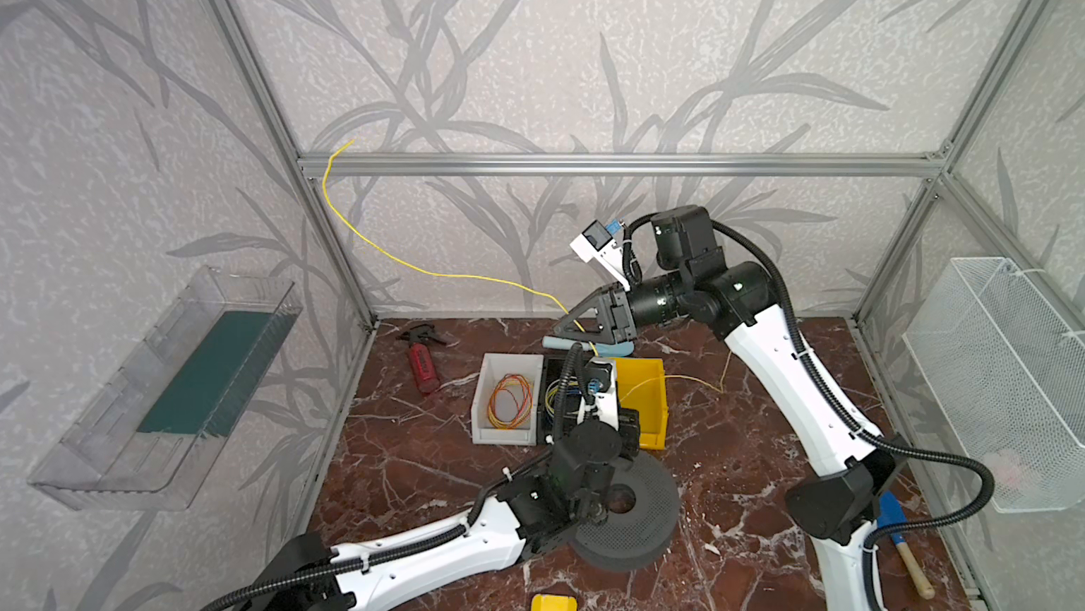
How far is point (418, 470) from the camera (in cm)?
98.3
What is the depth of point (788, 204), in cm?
106.6
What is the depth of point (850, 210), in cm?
107.7
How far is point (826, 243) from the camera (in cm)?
113.8
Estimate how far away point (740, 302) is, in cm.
55.4
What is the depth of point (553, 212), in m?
1.07
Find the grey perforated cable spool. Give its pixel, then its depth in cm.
(651, 523), 84.7 cm
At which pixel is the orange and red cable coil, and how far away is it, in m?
(509, 405), 1.013 m
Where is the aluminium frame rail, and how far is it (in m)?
(911, 167), 0.972 m
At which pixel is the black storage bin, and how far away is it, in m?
(552, 368), 1.043 m
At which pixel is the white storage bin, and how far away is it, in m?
(507, 398), 1.015 m
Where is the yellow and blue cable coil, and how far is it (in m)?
(574, 394), 1.081 m
